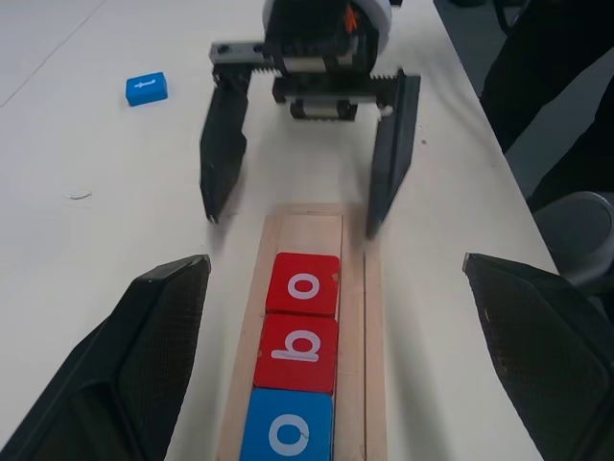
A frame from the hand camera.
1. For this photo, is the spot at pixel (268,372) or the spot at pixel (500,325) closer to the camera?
the spot at pixel (500,325)
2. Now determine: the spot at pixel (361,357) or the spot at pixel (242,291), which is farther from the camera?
the spot at pixel (242,291)
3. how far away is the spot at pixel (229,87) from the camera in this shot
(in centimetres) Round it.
~19 cm
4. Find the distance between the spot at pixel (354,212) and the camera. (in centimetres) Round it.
~22 cm
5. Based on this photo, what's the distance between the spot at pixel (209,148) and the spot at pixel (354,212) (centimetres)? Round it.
~9 cm
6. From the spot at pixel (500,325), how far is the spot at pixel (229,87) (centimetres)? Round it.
~17 cm
